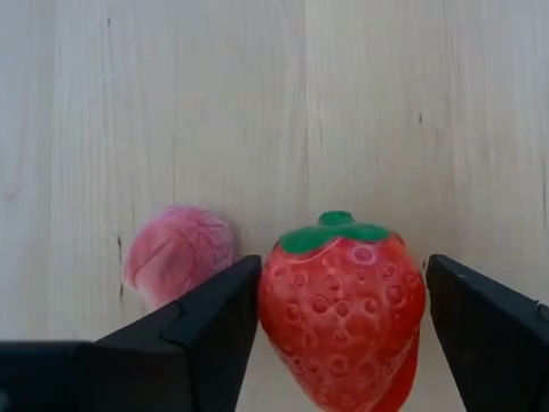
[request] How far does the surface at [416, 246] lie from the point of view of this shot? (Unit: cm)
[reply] 12 cm
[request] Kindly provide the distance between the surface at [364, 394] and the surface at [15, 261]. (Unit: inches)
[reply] 5 in
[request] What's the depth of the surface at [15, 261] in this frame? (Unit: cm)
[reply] 15 cm
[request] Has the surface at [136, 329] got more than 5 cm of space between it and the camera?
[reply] Yes
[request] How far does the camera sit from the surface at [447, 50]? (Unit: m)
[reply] 0.12 m
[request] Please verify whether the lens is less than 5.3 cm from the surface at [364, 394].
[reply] No
